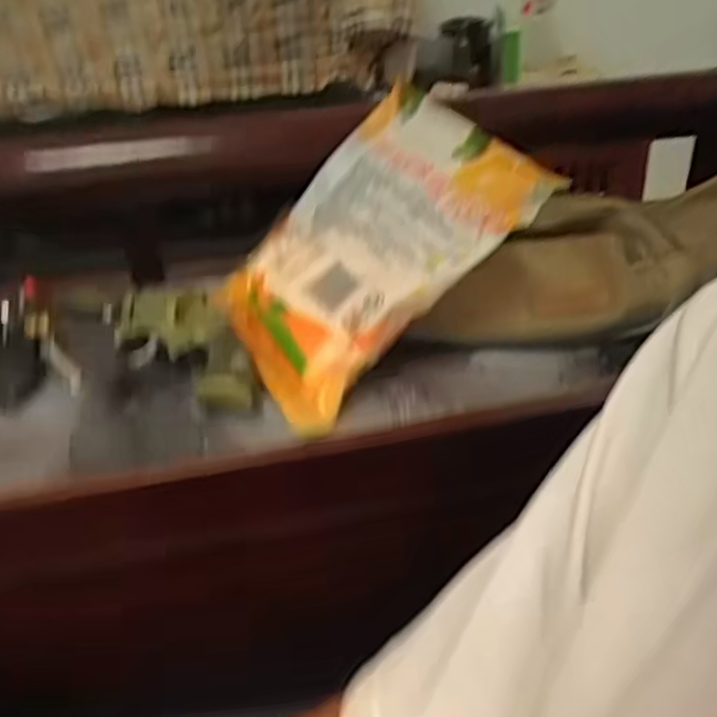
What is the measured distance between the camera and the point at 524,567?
0.285m

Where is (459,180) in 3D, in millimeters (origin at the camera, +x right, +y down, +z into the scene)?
(64, -112, 486)

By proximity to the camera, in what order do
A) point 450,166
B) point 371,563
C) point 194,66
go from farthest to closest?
1. point 194,66
2. point 450,166
3. point 371,563

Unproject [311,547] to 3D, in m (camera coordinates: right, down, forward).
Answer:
(-0.027, 0.109, 0.445)

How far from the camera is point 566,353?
47.4 cm

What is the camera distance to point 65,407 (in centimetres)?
45.6

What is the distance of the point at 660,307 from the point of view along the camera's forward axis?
0.475 metres

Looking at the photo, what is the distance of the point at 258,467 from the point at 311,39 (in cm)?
142.7

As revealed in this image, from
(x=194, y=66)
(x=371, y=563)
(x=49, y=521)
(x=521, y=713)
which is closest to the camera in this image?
(x=521, y=713)

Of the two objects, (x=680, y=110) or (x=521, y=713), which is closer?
(x=521, y=713)

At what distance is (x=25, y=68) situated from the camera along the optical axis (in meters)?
1.308

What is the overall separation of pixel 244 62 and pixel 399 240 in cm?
124.9

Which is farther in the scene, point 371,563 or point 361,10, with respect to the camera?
point 361,10

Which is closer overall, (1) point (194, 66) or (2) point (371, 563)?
(2) point (371, 563)

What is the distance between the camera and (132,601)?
0.443m

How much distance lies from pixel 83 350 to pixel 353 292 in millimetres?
173

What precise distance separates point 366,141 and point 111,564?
12.97 inches

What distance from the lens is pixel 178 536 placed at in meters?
0.428

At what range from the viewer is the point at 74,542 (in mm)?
415

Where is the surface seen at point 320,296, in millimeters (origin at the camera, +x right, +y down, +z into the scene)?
(-23, -38, 464)

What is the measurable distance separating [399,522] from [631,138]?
37.4 centimetres

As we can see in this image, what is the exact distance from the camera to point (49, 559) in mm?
419

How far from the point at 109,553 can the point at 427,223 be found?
267 mm
